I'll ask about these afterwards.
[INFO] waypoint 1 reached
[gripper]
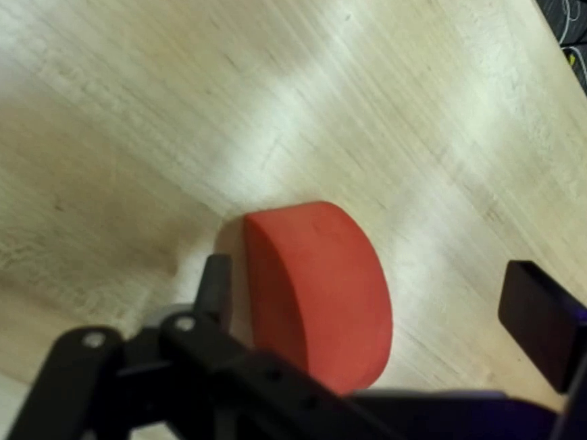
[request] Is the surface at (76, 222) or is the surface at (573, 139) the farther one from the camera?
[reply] the surface at (573, 139)
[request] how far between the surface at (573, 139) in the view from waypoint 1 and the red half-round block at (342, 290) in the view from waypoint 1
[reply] 19.5 cm
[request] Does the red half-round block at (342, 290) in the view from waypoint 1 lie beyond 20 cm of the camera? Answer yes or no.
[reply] no
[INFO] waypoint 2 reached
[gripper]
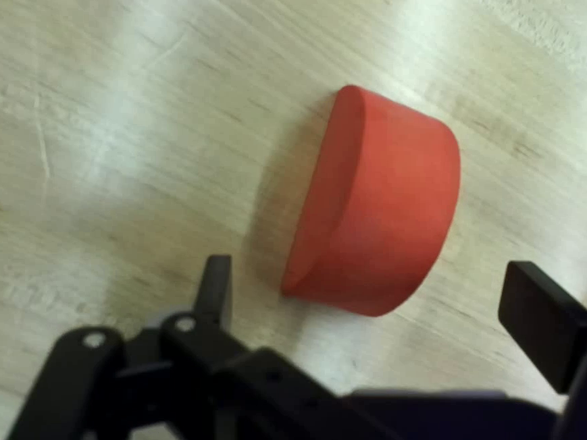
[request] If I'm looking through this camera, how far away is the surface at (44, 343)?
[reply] 16.6 cm
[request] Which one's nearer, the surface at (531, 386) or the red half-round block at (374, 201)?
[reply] the red half-round block at (374, 201)
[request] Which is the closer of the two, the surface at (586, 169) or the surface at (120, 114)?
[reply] the surface at (120, 114)
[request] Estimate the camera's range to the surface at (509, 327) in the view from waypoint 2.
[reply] 15.7 cm
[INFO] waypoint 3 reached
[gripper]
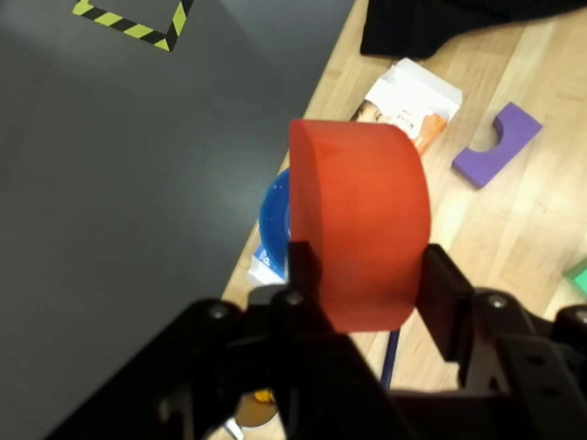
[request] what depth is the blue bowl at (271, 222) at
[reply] 50.5 cm
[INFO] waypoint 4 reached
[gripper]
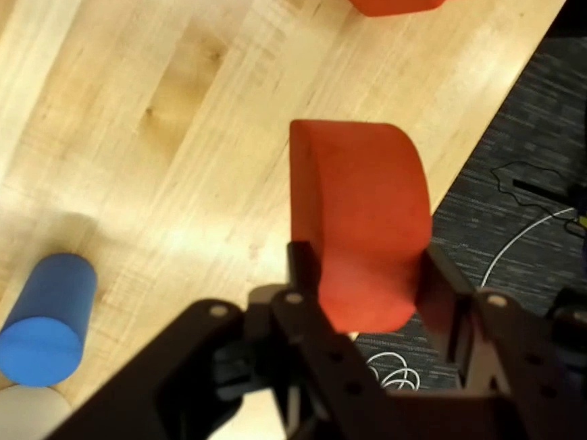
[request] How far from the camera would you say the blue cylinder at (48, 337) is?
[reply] 23.5 cm
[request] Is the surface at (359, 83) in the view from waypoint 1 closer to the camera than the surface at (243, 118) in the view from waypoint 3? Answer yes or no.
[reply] yes
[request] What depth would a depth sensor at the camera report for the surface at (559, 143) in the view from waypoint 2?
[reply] 22.7 cm
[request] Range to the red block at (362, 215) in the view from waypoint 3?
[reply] 15.8 cm
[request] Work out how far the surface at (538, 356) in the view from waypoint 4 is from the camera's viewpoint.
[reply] 9.9 cm
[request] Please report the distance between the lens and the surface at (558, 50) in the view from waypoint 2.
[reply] 22.7 cm
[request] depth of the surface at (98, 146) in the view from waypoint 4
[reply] 28.7 cm
